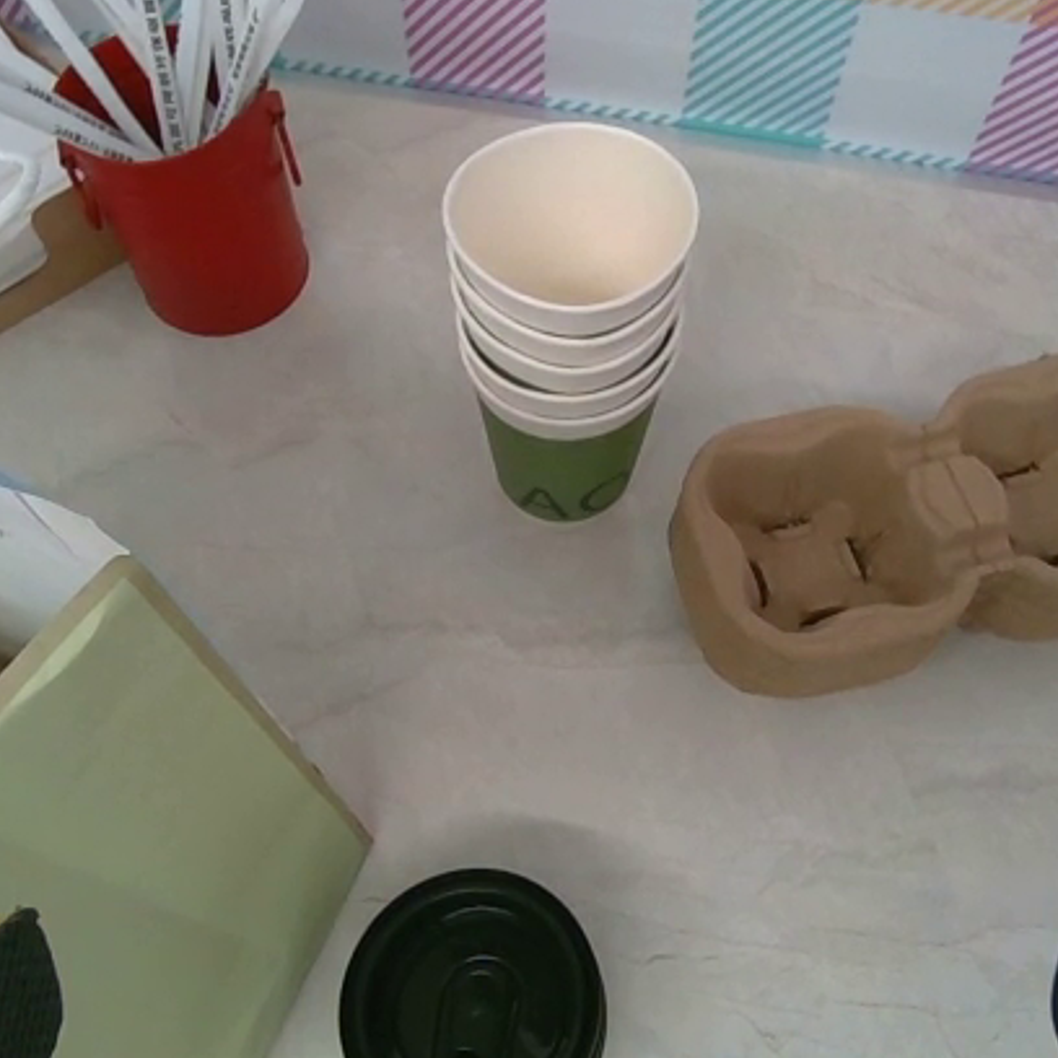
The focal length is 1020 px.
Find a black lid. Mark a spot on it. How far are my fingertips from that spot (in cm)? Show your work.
Where the fingertips would meet: pixel (554, 963), depth ≈ 9.3 cm
Black lid: pixel (473, 989), depth ≈ 36.0 cm
Forward = object depth − fingertip depth = 36.0 − 9.3 = 26.7 cm
Right of the fingertips ≈ -2.4 cm
Down from the fingertips ≈ 11.0 cm
Straight-line distance = √(forward² + right² + down²) = √(26.7² + (-2.4)² + 11.0²) = 29.0 cm
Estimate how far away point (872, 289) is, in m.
0.559
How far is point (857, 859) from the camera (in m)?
0.421
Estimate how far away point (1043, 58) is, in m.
0.554
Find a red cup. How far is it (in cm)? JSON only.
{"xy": [206, 226], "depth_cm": 48.0}
